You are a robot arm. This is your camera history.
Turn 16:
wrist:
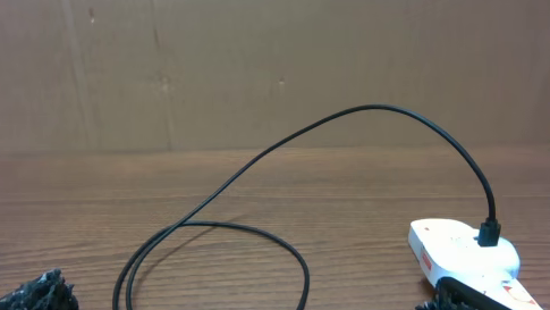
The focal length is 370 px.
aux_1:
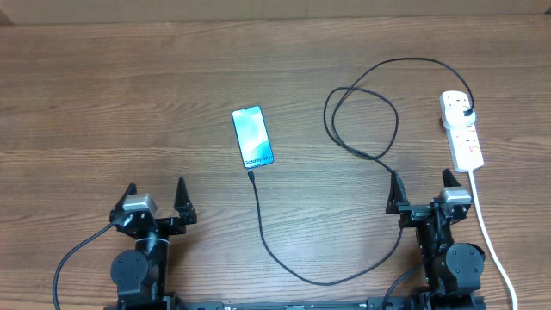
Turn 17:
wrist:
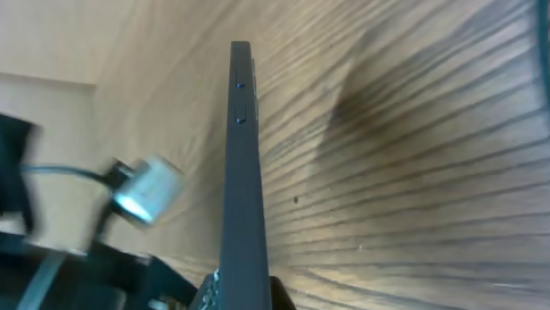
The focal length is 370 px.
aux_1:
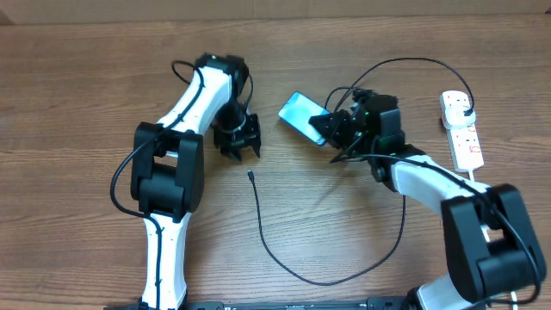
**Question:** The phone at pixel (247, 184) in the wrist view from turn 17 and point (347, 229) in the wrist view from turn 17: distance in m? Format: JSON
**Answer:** {"answer_m": 0.121}

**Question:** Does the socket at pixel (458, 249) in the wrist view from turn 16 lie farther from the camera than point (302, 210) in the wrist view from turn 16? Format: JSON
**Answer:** {"answer": false}

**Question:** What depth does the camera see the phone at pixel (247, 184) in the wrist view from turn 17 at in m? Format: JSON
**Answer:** {"answer_m": 0.089}

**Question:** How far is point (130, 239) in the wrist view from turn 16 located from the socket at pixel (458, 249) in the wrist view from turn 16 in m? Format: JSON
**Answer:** {"answer_m": 0.333}

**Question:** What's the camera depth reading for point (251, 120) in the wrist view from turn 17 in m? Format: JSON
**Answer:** {"answer_m": 0.109}

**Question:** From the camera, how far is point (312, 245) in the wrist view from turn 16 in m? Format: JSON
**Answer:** {"answer_m": 0.399}

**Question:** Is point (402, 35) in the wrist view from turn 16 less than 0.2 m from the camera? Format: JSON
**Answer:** {"answer": false}

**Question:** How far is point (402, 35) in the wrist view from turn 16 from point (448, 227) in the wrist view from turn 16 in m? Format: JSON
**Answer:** {"answer_m": 0.327}

